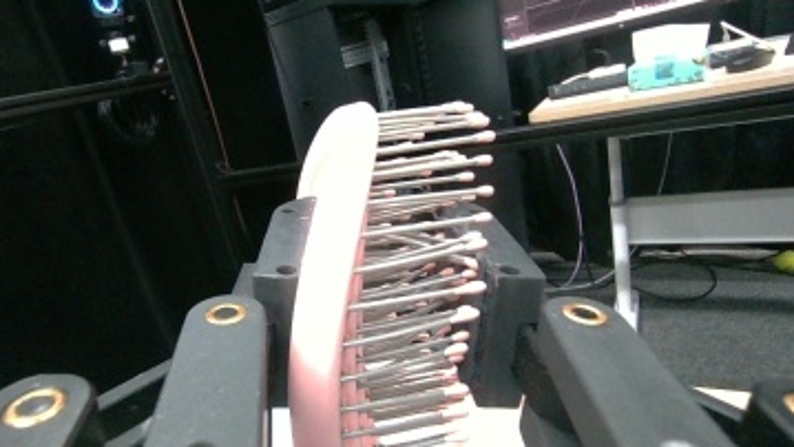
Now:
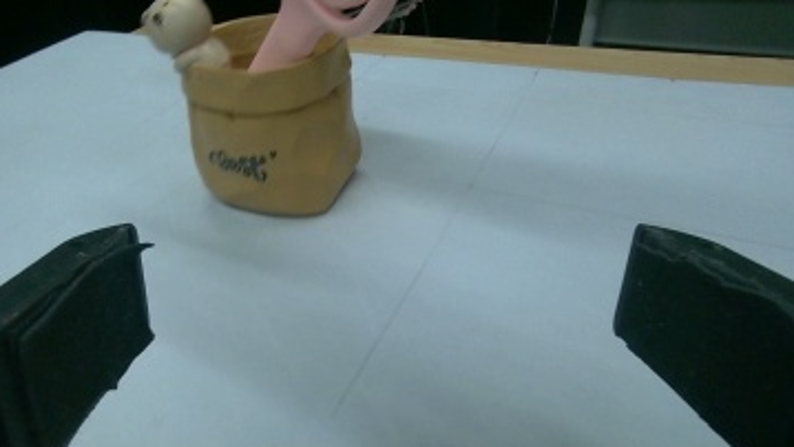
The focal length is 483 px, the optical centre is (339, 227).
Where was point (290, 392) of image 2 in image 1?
out of view
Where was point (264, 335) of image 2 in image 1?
out of view
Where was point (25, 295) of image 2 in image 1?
on the gripper
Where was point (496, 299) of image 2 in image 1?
out of view
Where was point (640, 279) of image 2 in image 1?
on the gripper
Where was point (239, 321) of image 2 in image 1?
out of view
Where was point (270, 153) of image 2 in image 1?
out of view
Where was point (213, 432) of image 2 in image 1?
out of view
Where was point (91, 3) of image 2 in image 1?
[136, 277]
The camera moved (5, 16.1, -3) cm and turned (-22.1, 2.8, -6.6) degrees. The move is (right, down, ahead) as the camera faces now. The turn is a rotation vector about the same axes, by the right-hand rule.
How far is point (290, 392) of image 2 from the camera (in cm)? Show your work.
In image 1: out of view, so can't triangulate
Depth by eye ≈ 16.4 cm
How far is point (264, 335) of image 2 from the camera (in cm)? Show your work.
In image 1: out of view, so can't triangulate
Depth by eye ≈ 18.5 cm
